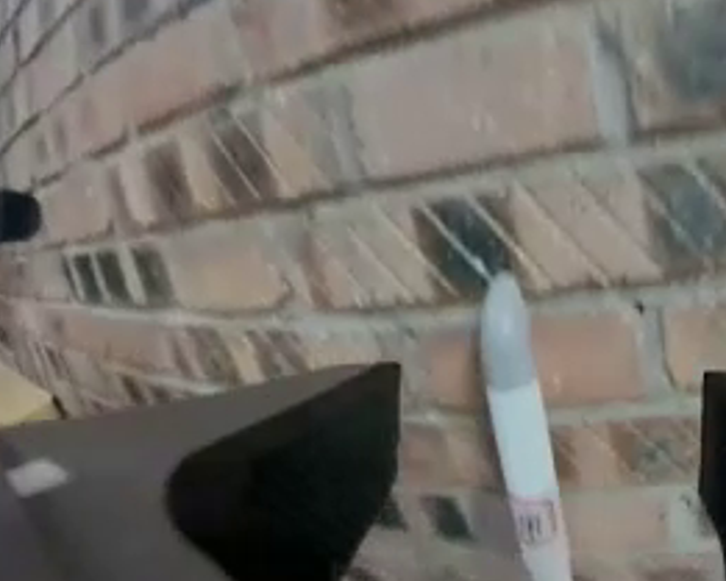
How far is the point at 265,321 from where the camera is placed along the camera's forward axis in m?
0.279

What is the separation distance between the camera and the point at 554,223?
15.5 centimetres

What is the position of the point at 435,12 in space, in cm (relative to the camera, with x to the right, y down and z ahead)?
(2.1, -10.9, 14.4)

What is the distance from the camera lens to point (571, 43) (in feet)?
0.394

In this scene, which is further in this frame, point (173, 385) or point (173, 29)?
point (173, 385)

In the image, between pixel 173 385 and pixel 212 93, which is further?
pixel 173 385

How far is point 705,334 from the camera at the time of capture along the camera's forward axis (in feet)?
0.459

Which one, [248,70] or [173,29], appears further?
[173,29]

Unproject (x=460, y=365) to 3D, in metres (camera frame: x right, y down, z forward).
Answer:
(0.046, 0.038, 0.212)

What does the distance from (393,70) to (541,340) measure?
0.449 ft

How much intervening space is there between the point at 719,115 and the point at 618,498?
0.207 m

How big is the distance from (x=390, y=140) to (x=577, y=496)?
0.213 m

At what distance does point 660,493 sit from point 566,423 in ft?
0.232

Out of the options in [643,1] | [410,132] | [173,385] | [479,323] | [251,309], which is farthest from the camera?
[173,385]

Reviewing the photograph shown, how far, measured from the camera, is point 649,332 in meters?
0.153

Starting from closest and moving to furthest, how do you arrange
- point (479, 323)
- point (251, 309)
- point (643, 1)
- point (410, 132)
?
1. point (643, 1)
2. point (410, 132)
3. point (479, 323)
4. point (251, 309)

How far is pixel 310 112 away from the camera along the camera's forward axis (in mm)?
198

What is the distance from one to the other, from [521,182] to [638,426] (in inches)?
5.24

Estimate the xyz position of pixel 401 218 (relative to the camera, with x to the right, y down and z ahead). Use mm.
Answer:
(17, -32, 194)

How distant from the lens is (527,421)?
172 mm

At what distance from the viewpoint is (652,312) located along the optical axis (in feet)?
0.487

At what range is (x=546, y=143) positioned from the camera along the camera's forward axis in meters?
0.142

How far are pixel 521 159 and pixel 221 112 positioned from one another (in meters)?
0.169
